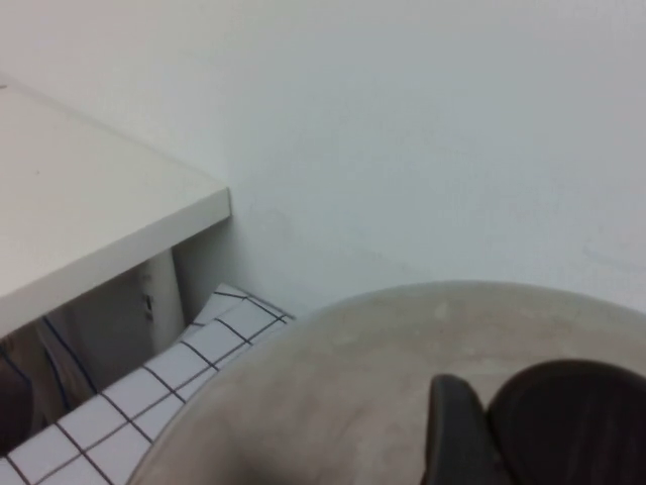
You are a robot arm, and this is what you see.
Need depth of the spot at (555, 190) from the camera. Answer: It's about 38.0cm away.
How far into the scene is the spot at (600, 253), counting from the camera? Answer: I'd estimate 37.5cm.
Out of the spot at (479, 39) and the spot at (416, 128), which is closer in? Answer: The spot at (479, 39), by the look of it.
